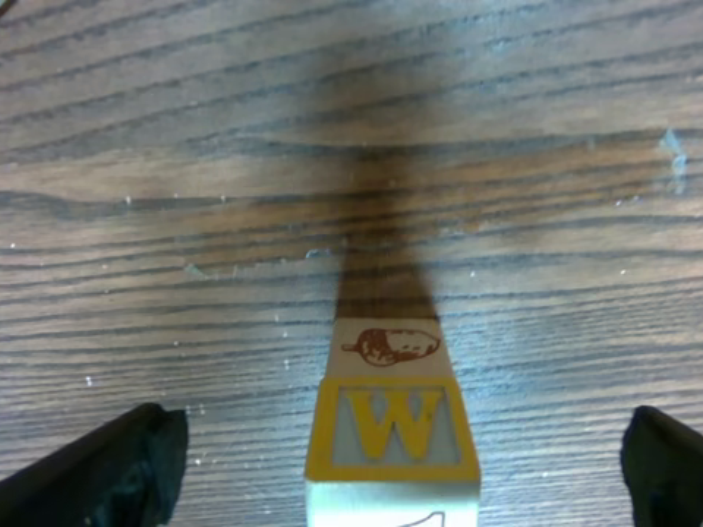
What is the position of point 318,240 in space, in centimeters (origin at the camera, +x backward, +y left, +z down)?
(-12.6, 0.8, -0.6)

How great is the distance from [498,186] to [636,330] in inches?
2.37

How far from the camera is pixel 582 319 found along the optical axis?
0.130 m

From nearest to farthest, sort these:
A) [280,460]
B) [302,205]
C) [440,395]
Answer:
[440,395]
[302,205]
[280,460]

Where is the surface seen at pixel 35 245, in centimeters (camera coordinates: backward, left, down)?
(-13.1, 8.3, -0.5)

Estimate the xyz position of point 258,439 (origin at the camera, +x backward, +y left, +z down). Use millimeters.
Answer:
(-151, 29, 55)

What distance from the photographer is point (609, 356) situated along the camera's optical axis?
0.134 meters

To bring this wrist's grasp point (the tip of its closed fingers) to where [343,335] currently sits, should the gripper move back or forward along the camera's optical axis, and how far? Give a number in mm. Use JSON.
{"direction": "forward", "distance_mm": 30}

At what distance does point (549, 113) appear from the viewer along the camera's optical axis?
0.111 m

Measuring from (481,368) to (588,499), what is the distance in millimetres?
67

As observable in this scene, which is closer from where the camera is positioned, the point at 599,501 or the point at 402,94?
the point at 402,94

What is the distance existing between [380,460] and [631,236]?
88 mm

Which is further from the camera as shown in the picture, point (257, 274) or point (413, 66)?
point (257, 274)

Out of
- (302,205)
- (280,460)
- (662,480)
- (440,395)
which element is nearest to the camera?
(662,480)

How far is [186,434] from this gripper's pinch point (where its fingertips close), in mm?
41

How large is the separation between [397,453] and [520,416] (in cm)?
7.2

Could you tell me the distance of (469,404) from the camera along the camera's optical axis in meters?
0.143

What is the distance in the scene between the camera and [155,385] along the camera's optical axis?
0.478 ft

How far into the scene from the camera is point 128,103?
4.60 inches

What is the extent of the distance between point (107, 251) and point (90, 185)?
0.058 ft

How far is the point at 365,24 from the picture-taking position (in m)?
0.107

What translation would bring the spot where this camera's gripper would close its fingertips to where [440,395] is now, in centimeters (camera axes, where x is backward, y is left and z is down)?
(-0.5, -1.3, -0.6)

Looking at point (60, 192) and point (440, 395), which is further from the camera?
point (60, 192)

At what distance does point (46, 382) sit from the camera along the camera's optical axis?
0.483 feet

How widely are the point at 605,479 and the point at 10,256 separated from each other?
0.190m

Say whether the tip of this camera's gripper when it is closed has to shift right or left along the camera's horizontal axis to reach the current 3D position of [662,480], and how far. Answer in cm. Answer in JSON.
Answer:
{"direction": "right", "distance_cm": 4.6}

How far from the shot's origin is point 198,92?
11.5 cm
